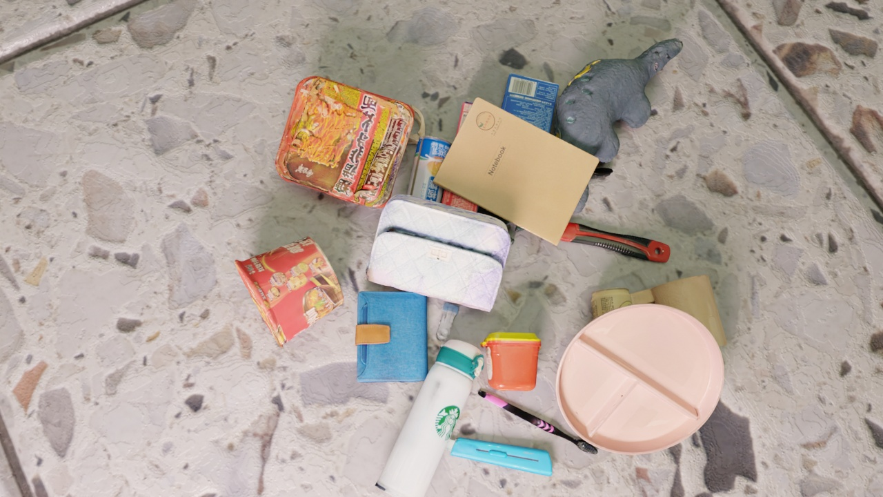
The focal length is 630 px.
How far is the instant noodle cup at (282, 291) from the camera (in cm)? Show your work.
Edges: (236, 260), (283, 344)
True size ≈ 13.6 cm
Size in the image = √((283 - 236)² + (344 - 260)²) = 96 px
Distance = focal length · true size / size in the image = 630 · 13.6 / 96 = 89.2 cm
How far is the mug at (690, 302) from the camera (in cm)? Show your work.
Edges: (630, 295), (726, 340)
True size ≈ 15.6 cm
Size in the image = √((726 - 630)² + (340 - 295)²) = 106 px
Distance = focal length · true size / size in the image = 630 · 15.6 / 106 = 92.7 cm
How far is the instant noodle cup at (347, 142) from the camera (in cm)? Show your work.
Edges: (285, 123), (402, 160)
True size ≈ 18.5 cm
Size in the image = √((402 - 285)² + (160 - 123)²) = 123 px
Distance = focal length · true size / size in the image = 630 · 18.5 / 123 = 94.8 cm
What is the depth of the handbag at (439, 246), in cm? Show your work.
Edges: (374, 238), (503, 270)
True size ≈ 19.1 cm
Size in the image = √((503 - 374)² + (270 - 238)²) = 133 px
Distance = focal length · true size / size in the image = 630 · 19.1 / 133 = 90.5 cm
